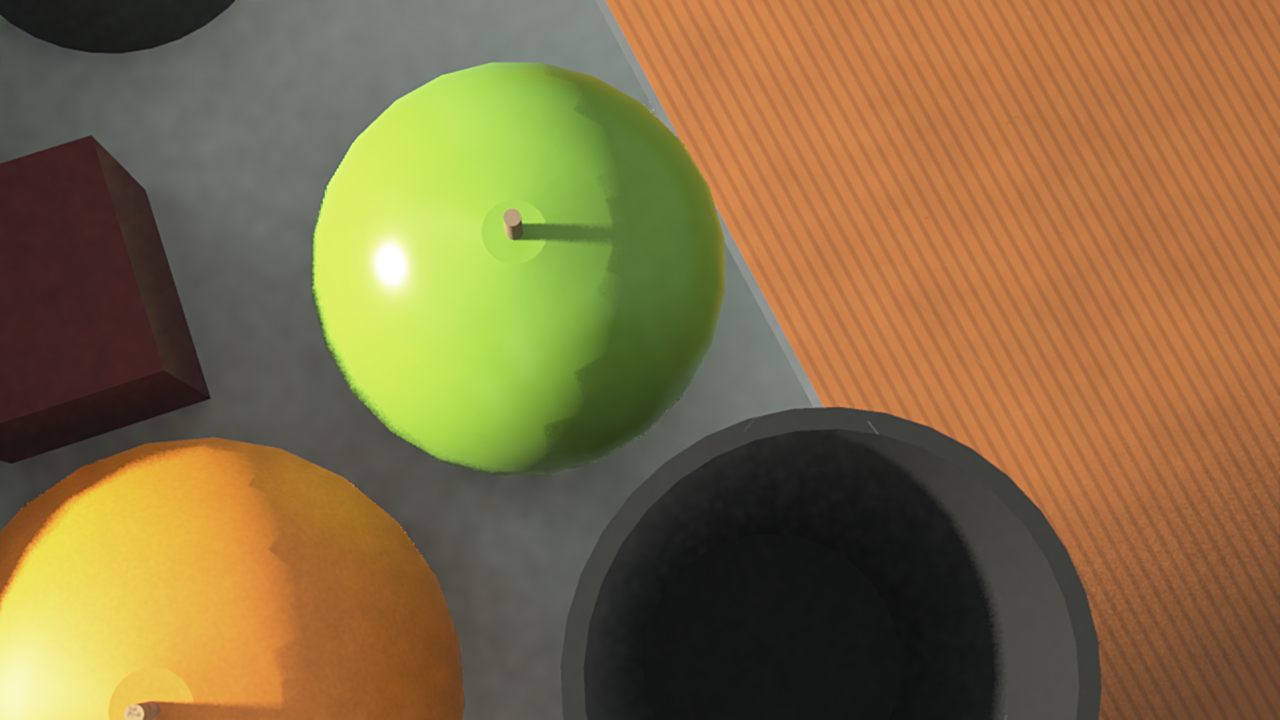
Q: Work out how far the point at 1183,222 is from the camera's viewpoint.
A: 1.22 meters.
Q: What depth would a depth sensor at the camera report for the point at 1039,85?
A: 1.23 meters.
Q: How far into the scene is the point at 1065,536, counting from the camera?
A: 1.19 meters.
